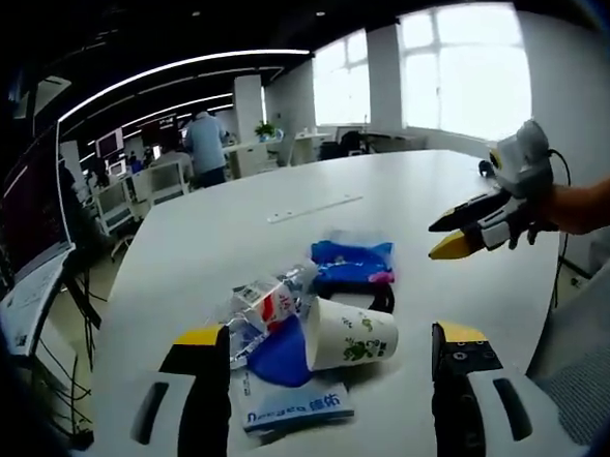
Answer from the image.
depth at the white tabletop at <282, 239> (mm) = 470
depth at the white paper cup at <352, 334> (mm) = 174
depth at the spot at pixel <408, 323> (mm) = 240
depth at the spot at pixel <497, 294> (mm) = 236
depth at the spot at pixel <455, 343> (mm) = 72
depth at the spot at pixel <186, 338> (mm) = 82
